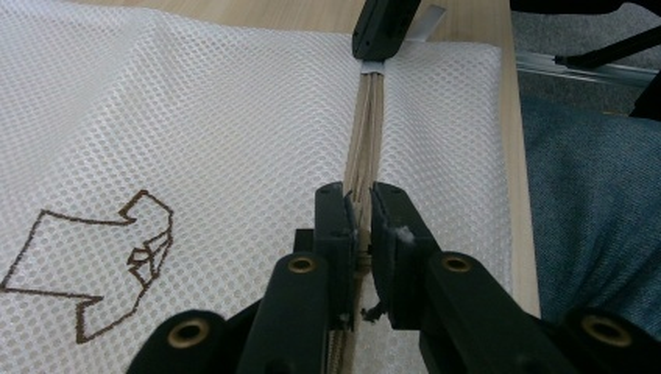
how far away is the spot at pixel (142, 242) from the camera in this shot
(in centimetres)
Approx. 14.4 cm.
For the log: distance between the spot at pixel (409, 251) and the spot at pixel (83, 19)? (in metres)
Approx. 0.260 m.
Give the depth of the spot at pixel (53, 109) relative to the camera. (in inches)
Approx. 7.1 in.
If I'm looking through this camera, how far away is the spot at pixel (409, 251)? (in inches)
Approx. 3.0 in.
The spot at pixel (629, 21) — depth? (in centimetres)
Approx. 136.7 cm.
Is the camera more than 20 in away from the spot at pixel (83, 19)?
Nope.
